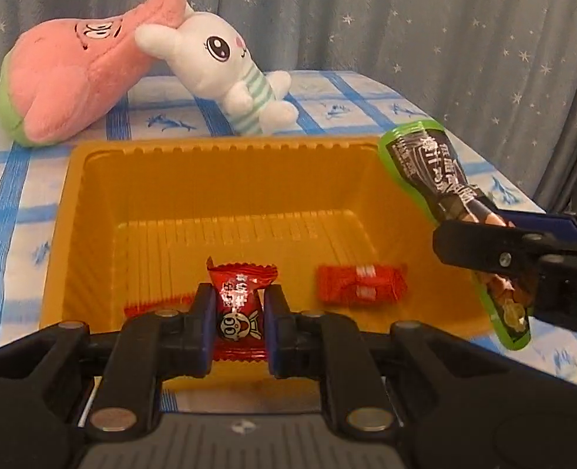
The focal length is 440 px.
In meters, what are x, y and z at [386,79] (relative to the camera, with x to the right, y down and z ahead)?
(0.204, -0.309, 0.840)

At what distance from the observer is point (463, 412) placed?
0.06 meters

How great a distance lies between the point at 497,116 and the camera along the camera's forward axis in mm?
1044

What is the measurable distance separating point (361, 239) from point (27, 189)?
1.028 feet

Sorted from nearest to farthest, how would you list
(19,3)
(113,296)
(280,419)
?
1. (280,419)
2. (113,296)
3. (19,3)

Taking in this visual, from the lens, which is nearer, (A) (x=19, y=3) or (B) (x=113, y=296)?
(B) (x=113, y=296)

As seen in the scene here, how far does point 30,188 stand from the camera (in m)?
0.36

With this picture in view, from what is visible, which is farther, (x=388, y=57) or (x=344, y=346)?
(x=388, y=57)

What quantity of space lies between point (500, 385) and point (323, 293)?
0.24 meters

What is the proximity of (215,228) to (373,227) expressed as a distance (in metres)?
0.14

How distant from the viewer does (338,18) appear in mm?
725

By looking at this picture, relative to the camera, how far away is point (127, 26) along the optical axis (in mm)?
391

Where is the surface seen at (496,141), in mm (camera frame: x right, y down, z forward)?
(575, -237, 1085)

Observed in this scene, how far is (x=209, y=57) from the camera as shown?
0.40 metres

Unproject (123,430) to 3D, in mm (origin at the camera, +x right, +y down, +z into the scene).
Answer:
(-24, 30, 58)

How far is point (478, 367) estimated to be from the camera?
0.266 ft

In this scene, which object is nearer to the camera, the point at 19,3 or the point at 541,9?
the point at 19,3

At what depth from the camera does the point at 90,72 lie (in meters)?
0.39

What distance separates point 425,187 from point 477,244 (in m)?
0.04

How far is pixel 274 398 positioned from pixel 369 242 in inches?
6.73

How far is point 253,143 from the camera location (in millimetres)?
348

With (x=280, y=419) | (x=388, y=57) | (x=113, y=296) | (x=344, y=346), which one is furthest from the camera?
(x=388, y=57)

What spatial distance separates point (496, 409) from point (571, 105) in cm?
134.4
